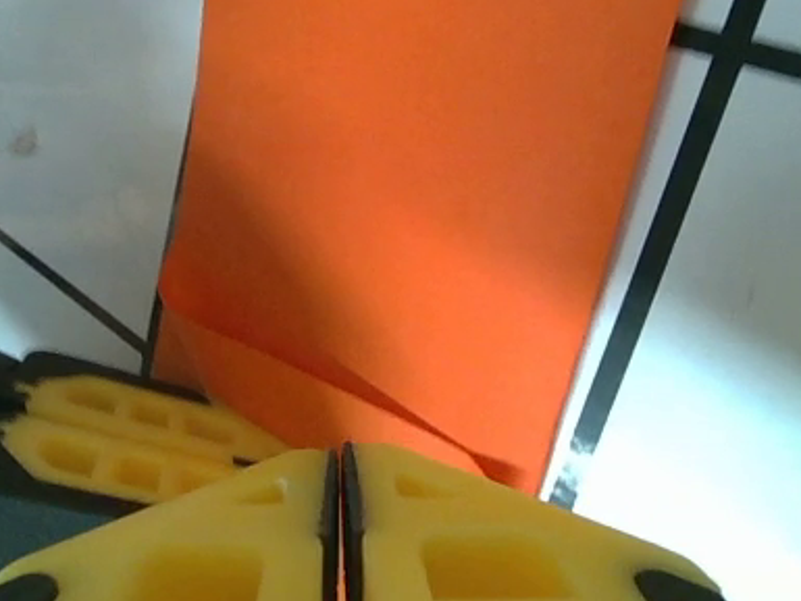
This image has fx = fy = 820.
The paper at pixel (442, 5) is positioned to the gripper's right.
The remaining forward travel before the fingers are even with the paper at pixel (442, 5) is 7 cm.
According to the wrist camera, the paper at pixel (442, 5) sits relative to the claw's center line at 4 cm up.
